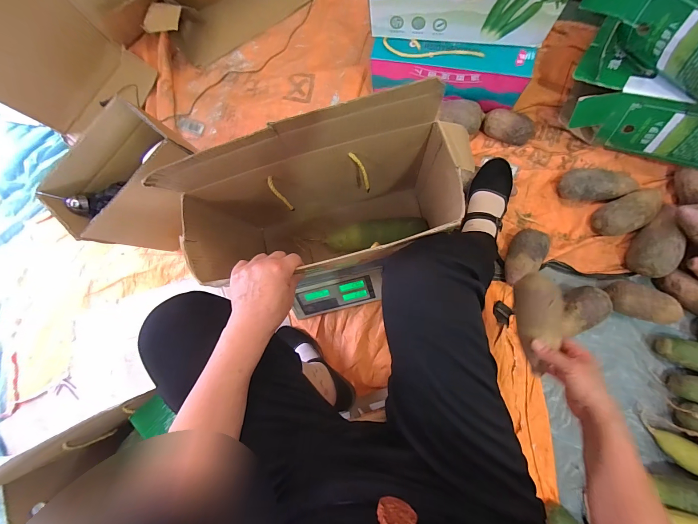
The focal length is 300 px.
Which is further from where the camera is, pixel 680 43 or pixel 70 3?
pixel 70 3

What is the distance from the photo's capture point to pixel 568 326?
1.983ft

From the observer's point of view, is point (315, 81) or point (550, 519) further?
point (315, 81)

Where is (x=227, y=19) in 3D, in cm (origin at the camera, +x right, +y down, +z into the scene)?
(-35.9, -71.5, 87.8)

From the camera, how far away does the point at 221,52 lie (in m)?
0.910

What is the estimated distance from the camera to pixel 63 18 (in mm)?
791

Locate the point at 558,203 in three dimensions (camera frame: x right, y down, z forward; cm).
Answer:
(50.6, -14.0, 71.7)

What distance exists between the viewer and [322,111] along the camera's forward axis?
0.985ft

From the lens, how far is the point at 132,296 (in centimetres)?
83.8

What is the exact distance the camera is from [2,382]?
88.3cm

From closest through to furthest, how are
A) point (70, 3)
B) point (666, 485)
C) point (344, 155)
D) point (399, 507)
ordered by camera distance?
1. point (399, 507)
2. point (344, 155)
3. point (666, 485)
4. point (70, 3)

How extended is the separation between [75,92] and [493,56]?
3.744 ft

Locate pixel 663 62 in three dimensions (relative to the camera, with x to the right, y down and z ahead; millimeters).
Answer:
(552, -351, 522)

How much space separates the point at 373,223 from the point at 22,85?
0.994 m

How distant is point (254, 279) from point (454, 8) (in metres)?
0.621

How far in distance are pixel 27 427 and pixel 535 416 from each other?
4.383 feet

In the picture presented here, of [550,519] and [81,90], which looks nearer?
[550,519]

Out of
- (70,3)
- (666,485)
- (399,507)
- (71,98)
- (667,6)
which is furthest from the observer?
(71,98)

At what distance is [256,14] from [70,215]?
77.0 centimetres

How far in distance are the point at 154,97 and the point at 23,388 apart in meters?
0.924

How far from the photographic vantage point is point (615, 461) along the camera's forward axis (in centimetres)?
34.9

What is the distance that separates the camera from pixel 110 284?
0.866 m

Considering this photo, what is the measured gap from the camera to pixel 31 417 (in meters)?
0.844
